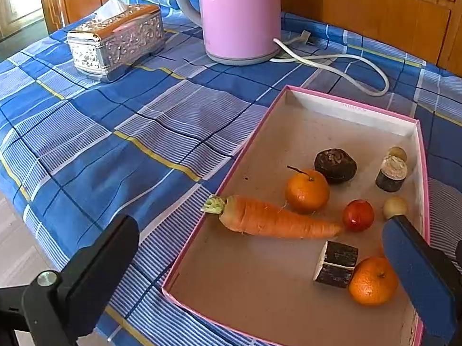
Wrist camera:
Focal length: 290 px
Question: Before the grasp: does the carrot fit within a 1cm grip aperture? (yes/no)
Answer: no

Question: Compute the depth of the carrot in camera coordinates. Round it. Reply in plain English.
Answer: Around 23cm.

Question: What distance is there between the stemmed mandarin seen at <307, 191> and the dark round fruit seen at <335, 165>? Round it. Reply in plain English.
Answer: Somewhere around 5cm.

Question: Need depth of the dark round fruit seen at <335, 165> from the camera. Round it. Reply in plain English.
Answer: About 29cm.

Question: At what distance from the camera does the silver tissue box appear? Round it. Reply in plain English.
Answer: Maybe 45cm.

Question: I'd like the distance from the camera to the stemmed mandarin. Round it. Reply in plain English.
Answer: 25cm from the camera.

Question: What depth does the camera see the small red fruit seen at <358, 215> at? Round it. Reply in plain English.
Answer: Around 24cm.

